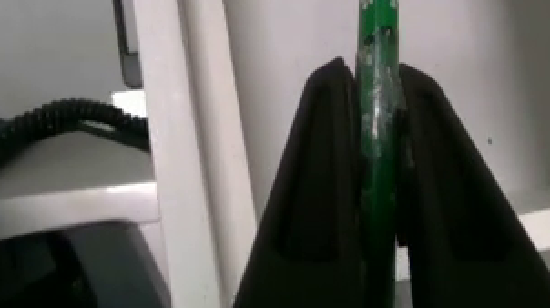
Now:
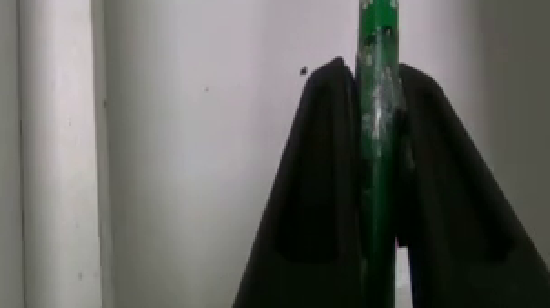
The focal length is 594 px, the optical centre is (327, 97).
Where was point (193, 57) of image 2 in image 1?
[287, 43]
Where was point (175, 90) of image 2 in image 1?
[277, 68]
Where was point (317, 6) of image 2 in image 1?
out of view
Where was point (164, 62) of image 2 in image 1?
[267, 49]
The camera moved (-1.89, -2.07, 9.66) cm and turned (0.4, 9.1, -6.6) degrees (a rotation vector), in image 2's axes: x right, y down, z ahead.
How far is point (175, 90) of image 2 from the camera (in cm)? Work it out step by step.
Match in image 1: (277, 68)
Lens distortion: small
Without the rotation = (277, 68) rotated by (-0.4, -9.1, 6.6) degrees = (184, 60)
Shift in y = 60 - 90 = -30 px
Pixels from centre = 60 - 97 = -37 px
Depth = (focal length * move down - pixels from centre * move ahead) / shift = (594 * (-2.07) - (-37) * 9.66) / (-30) = (-1229.58 - (-357.42)) / (-30) = -872.16 / (-30) = 29.1 cm
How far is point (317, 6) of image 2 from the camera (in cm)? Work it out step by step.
Match in image 1: out of view, so can't triangulate
Depth by eye ~ 30.7 cm
